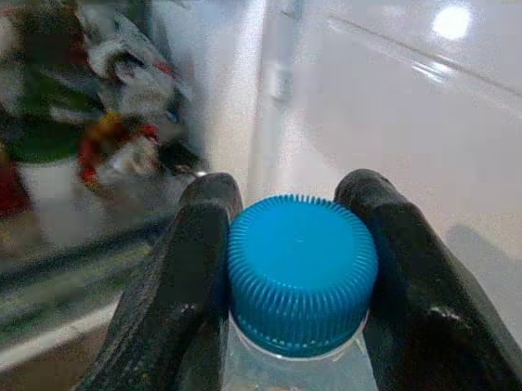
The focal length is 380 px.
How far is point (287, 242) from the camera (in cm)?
7.1
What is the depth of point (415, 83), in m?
0.278
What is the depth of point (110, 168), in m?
0.532
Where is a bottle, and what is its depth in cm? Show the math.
Location: (303, 263)
Opposite edges: (230, 293), (370, 294)
Size in pixels = sqrt((370 - 230)^2 + (294 - 293)^2) = 140 px
Real size ≈ 2.5 cm
Distance = focal length * real size / size in pixels = 380 * 2.5 / 140 = 6.8 cm
